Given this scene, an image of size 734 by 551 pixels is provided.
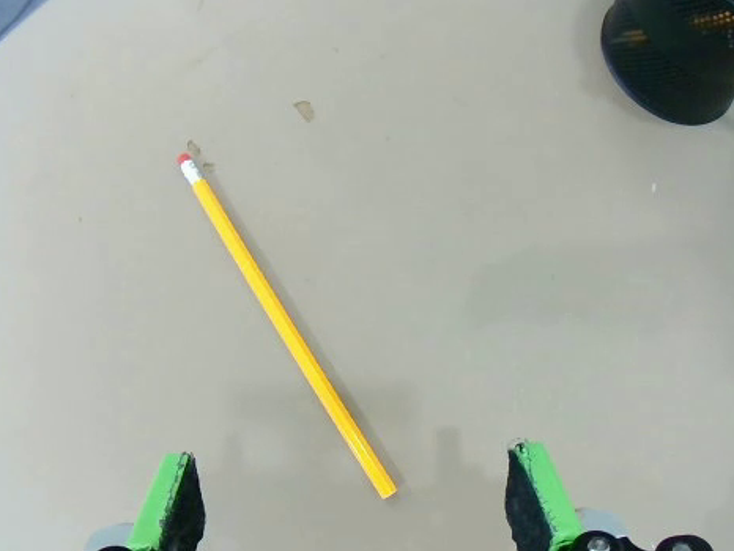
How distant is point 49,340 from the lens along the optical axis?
26.3 centimetres

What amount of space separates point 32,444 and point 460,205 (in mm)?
249

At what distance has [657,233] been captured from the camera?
0.24 m

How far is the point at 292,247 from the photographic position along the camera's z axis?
0.26m

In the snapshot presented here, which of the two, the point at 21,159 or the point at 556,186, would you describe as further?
the point at 21,159

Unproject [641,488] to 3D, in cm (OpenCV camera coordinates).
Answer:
(12.5, 9.4, 22.4)

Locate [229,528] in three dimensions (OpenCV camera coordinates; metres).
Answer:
(-0.063, 0.116, 0.240)

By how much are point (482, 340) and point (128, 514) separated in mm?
188

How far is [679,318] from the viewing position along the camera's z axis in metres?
0.23

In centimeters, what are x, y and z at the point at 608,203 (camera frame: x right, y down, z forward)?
(11.1, -3.4, 24.6)

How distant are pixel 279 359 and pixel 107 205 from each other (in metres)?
0.12

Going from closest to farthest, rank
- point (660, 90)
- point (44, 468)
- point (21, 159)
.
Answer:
point (660, 90) < point (44, 468) < point (21, 159)

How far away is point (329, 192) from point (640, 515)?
20.6 cm

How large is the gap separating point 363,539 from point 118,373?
0.459ft

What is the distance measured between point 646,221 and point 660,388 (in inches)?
2.99

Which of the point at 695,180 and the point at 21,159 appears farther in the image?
the point at 21,159

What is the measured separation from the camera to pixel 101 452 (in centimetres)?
25.1

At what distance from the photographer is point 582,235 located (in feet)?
0.80

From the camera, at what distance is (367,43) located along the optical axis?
27.0 cm

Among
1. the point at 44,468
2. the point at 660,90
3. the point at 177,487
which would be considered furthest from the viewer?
the point at 44,468

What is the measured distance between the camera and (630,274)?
0.24 m

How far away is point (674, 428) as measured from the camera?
0.23 m

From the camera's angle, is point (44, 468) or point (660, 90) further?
point (44, 468)
